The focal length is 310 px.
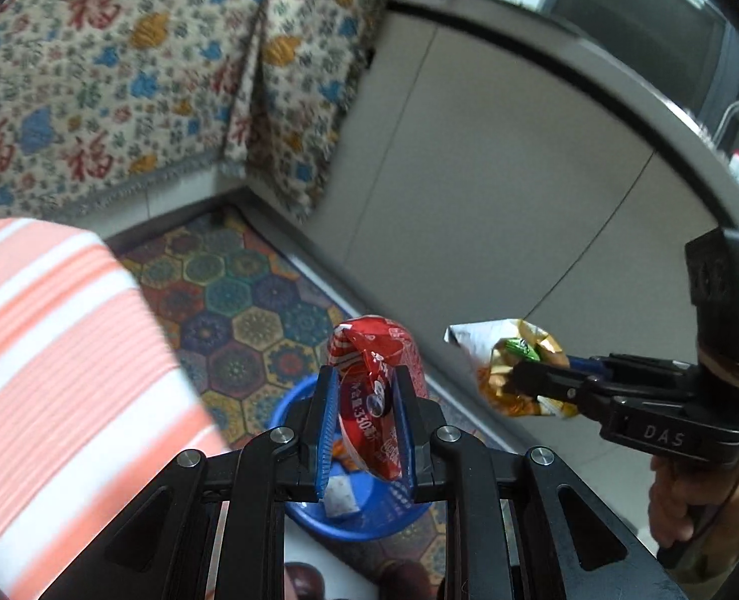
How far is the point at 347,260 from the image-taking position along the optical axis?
0.831 m

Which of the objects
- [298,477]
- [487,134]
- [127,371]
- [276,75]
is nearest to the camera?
[298,477]

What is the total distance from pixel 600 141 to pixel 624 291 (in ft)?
0.827

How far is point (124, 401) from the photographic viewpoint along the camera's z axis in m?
0.132

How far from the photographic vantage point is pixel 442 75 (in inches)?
18.82

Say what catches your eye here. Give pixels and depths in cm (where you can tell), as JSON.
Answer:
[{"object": "grey wall", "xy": [491, 190], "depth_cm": 52.3}, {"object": "floral-covered sofa", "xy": [114, 90]}, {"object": "blue plastic basket", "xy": [365, 521]}, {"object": "crushed red noodle cup", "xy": [373, 391], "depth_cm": 12.2}]

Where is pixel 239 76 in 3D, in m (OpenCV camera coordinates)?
(-0.296, -0.525, 0.557)

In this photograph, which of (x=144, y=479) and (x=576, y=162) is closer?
(x=144, y=479)

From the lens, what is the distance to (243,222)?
38.47 inches

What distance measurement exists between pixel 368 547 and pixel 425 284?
1.857ft

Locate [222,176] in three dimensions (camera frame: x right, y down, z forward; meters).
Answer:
(-0.378, -0.323, 0.714)

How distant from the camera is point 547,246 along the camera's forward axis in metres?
0.496

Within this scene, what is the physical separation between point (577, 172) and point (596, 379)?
484 millimetres

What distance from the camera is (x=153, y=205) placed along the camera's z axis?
62.3cm

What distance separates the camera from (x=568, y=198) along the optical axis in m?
0.438

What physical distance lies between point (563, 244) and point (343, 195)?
0.514 metres

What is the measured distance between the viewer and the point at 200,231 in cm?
88.7

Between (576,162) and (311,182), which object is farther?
(311,182)
